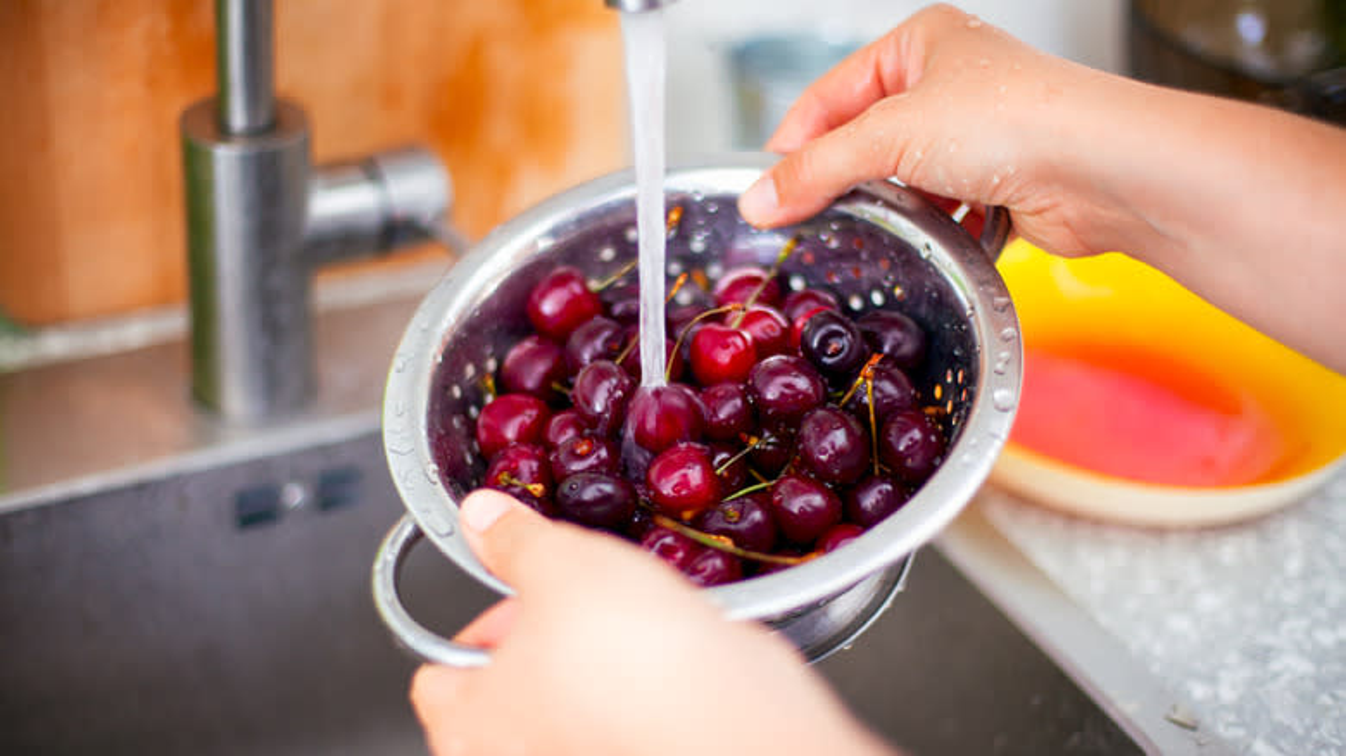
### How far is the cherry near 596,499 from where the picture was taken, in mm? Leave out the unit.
482

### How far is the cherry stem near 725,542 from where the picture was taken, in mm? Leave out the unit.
480

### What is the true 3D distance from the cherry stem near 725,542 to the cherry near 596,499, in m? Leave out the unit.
0.039

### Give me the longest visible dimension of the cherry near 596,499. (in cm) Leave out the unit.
2.2

